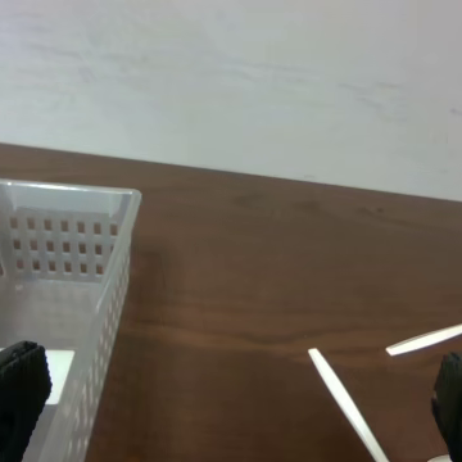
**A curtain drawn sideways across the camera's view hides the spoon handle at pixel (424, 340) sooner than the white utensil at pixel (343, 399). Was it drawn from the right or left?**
right

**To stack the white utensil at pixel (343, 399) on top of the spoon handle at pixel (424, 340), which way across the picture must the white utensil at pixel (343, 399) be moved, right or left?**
right

